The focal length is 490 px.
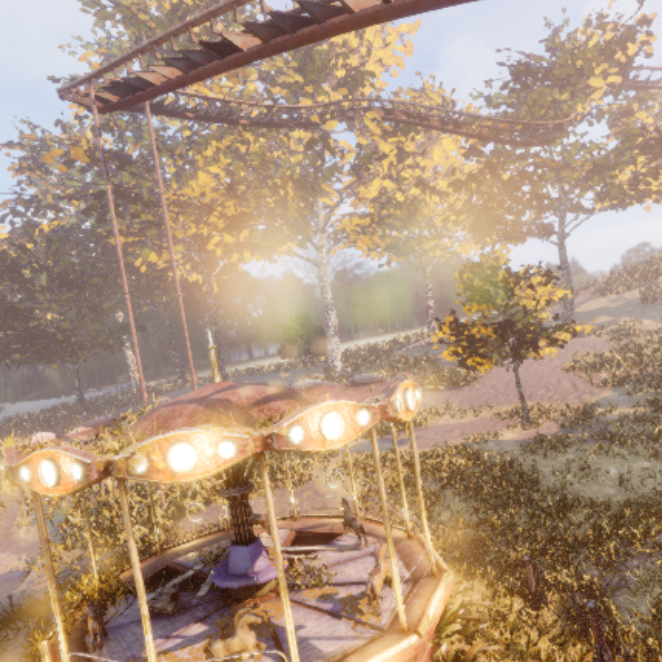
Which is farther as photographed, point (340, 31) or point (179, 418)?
point (340, 31)

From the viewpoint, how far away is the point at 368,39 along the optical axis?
43.7 meters

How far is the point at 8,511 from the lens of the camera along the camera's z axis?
2194 centimetres

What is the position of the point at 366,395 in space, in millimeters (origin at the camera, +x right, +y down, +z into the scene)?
(730, 1433, 10590)

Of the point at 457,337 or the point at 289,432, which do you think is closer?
the point at 289,432

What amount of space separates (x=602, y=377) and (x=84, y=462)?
24.9 metres

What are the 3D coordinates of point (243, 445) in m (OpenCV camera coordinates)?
(-1.14, 1.48, 6.16)

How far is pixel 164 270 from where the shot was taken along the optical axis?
61.0m

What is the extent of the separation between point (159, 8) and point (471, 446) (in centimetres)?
4602

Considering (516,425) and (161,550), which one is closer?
(161,550)

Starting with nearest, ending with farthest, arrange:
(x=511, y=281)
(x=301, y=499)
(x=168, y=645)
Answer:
(x=168, y=645)
(x=301, y=499)
(x=511, y=281)

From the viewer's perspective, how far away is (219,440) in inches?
241

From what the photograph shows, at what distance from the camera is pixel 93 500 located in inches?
788

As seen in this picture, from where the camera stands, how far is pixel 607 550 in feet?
37.3

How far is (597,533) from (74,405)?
59412mm

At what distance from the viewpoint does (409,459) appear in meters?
18.7

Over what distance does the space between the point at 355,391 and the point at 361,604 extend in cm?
471

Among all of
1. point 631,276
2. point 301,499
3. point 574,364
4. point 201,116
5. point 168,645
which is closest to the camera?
point 168,645

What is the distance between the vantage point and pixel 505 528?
13859 mm

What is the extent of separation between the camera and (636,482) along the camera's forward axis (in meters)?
14.6

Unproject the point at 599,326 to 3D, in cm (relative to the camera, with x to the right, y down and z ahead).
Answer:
(1864, -12, 3608)

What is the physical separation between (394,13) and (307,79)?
36837mm

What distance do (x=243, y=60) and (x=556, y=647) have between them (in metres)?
15.6
